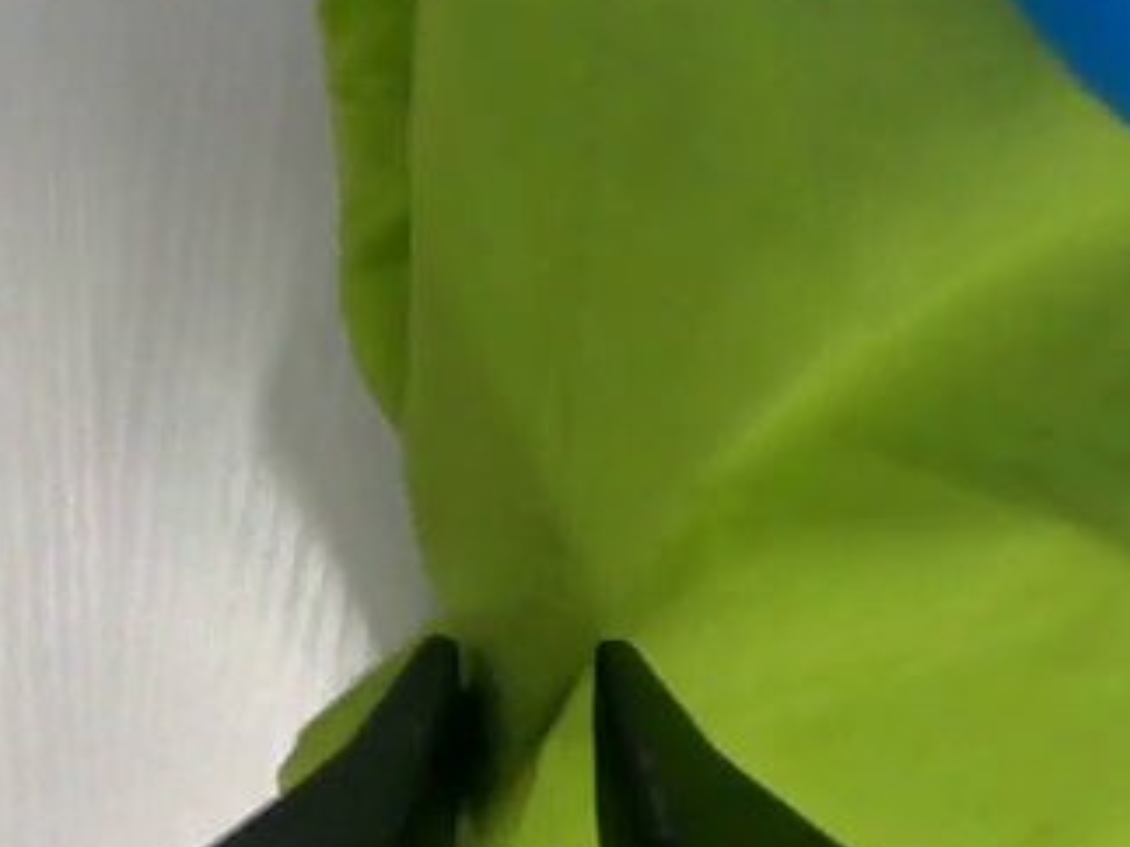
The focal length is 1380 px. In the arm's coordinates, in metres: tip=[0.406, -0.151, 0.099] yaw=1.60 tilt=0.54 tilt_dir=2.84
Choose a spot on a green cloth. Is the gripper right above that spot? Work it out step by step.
Green cloth: pixel (1121, 533)
Where the gripper would land: (488, 598)
Error right in the image ~ 0.101 m
Error up in the image ~ -0.007 m (as if seen from straight overhead; perspective puts the point's pixel above the landing spot)
Image right, in the arm's axes = (cos(yaw), sin(yaw)) = (cos(1.60), sin(1.60)) = (-0.029, 1.000)
Image up, in the arm's axes = (-sin(yaw), cos(yaw)) = (-1.000, -0.029)
Move = error right * image right + error up * image up = 0.101 * (-0.029, 1.000) + (-0.007) * (-1.000, -0.029) = (0.004, 0.101) m
New position = tip + move = (0.406, -0.151) + (0.004, 0.101) = (0.410, -0.050) m
Distance to move = sqrt(0.004**2 + 0.101**2) = 0.101 m
Lined up (within 0.02 m)? 0.101 >= 0.02, so no
